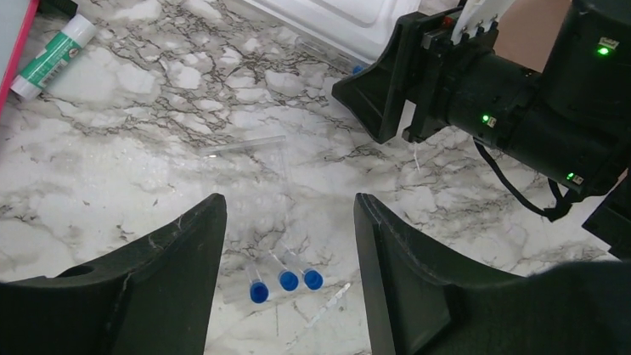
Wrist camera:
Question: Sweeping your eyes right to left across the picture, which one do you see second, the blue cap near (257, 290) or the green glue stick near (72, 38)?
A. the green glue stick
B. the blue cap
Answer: A

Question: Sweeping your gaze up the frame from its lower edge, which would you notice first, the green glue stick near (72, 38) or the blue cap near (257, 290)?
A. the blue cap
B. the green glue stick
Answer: A

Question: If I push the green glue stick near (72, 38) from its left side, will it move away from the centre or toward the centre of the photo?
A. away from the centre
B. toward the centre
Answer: B

